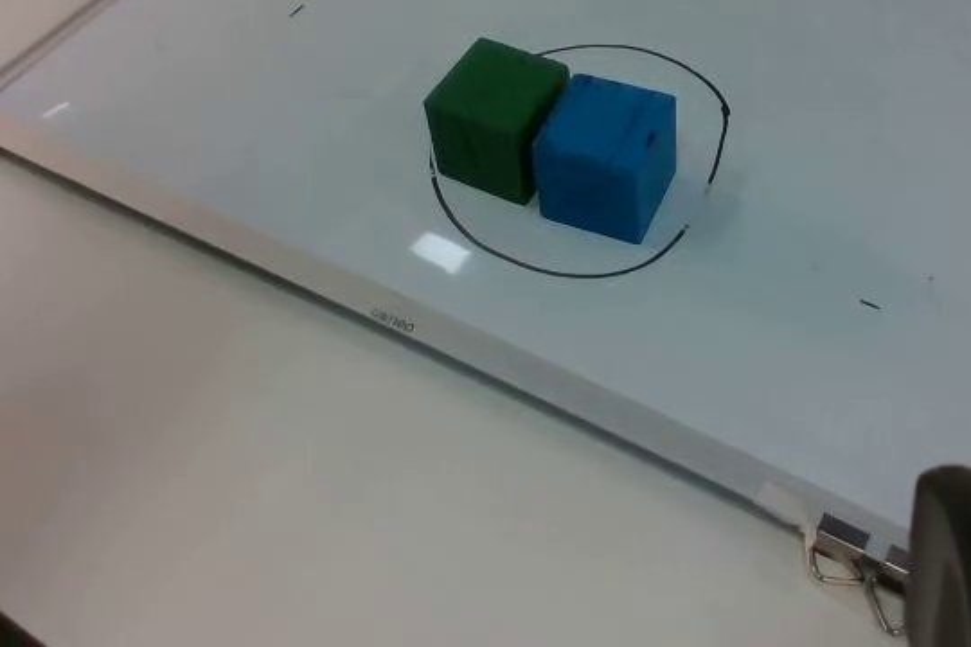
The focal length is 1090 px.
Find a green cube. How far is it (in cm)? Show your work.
Location: (489, 106)
Edge pixels: (467, 183), (511, 46)
Apparent span = √((511 − 467)² + (183 − 46)²) = 144 px
True span ≈ 6.8 cm
Distance from the camera = focal length × true span / apparent span = 1090 × 6.8 / 144 = 51.5 cm
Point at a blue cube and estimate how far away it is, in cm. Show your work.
Location: (605, 144)
Edge pixels: (584, 229), (625, 86)
Apparent span = √((625 − 584)² + (229 − 86)²) = 149 px
True span ≈ 6.8 cm
Distance from the camera = focal length × true span / apparent span = 1090 × 6.8 / 149 = 49.7 cm
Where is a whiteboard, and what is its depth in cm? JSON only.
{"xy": [905, 286], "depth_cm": 48.1}
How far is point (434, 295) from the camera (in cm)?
49.0
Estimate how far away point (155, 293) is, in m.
0.50
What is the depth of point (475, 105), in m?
0.49
